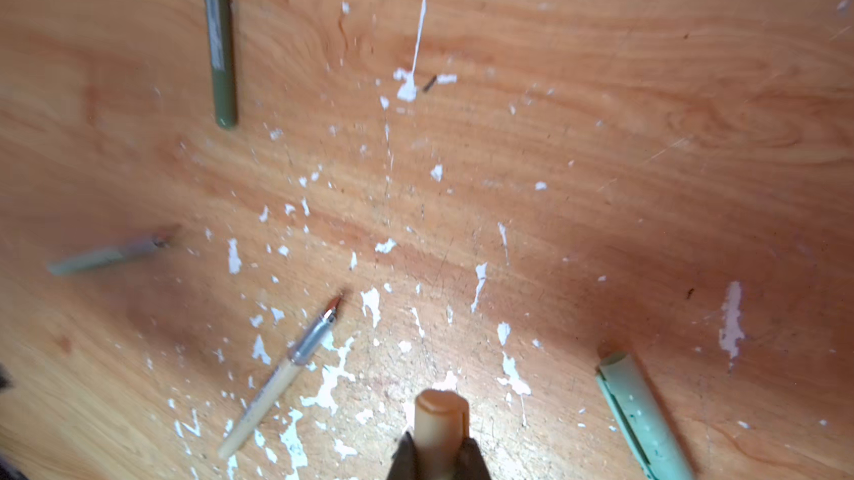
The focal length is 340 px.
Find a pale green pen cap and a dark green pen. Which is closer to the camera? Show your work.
Pale green pen cap: pixel (652, 441), depth ≈ 13.5 cm
Dark green pen: pixel (221, 61), depth ≈ 19.8 cm
Comparison: 13.5 < 19.8
Closer: pale green pen cap
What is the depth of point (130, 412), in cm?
23.8
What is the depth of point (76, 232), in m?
0.252
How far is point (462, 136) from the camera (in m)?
0.167
